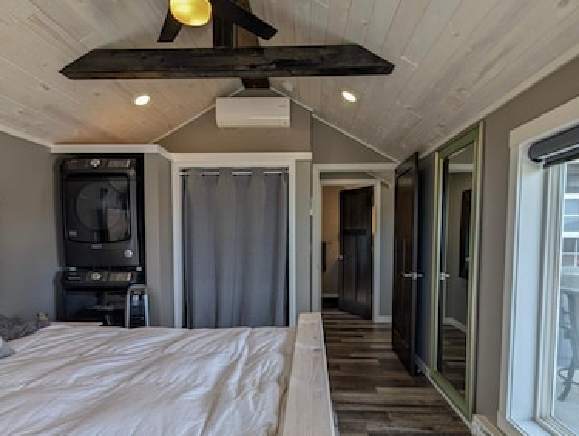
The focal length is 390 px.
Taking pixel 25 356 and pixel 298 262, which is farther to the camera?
pixel 298 262

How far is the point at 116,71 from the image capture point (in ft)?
8.74

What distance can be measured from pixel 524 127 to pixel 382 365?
8.44ft

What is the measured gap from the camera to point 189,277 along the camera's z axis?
4.18 m

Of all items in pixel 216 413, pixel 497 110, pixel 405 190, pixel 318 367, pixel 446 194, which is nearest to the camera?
pixel 216 413

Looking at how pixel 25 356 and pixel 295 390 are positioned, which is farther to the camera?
pixel 25 356

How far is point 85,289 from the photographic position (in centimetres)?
335

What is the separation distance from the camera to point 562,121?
172cm

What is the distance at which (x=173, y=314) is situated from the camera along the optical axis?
12.1 ft

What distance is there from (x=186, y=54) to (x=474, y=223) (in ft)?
7.27

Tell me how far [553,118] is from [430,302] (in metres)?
2.01

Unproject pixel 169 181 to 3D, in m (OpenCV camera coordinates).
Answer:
(-1.22, -0.34, 3.99)

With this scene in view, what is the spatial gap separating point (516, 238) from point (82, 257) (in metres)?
3.29

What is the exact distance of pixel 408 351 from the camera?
3.52 meters

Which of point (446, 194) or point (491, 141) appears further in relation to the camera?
point (446, 194)

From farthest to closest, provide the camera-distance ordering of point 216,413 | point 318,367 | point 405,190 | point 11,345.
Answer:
point 405,190, point 11,345, point 318,367, point 216,413

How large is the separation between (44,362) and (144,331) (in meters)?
0.58

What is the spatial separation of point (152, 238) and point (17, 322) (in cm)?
136

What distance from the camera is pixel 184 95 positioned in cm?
376

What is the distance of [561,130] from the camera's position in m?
1.78

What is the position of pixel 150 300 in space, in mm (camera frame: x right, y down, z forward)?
(-1247, 762, 3429)

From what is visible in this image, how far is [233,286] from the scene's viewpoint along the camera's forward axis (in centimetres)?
416

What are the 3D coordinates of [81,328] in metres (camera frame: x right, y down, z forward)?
(-1.23, 0.67, 2.25)
